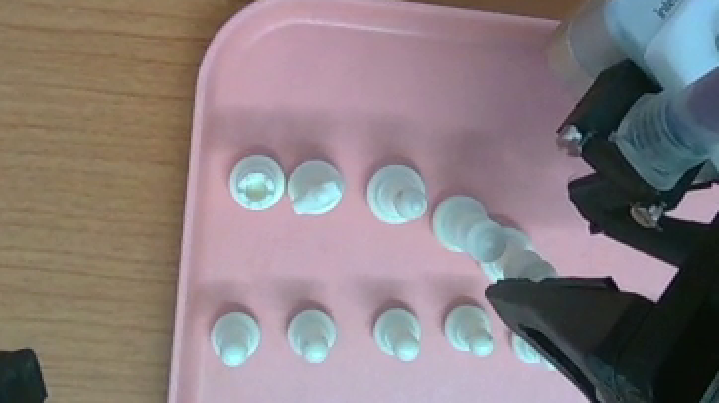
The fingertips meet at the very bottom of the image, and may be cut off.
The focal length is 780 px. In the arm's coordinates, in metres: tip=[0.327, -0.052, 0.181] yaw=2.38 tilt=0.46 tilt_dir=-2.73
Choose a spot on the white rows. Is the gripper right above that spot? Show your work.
White rows: pixel (398, 193)
Where the gripper would land: (309, 218)
Gap right in the picture ≈ 0.028 m
Gap up in the picture ≈ 0.009 m
Picture right, in the arm's axes = (cos(yaw), sin(yaw)) = (cos(2.38), sin(2.38)) = (-0.724, 0.690)
Picture up, in the arm's axes = (-sin(yaw), cos(yaw)) = (-0.690, -0.724)
Move = gap right * picture right + gap up * picture up = 0.028 * (-0.724, 0.690) + 0.009 * (-0.690, -0.724) = (-0.026, 0.013) m
Goal = tip + move = (0.327, -0.052) + (-0.026, 0.013) = (0.301, -0.039) m
Distance to move = sqrt((-0.026)^2 + 0.013^2) = 0.029 m
Lined up (within 0.02 m)? 0.029 >= 0.02, so no
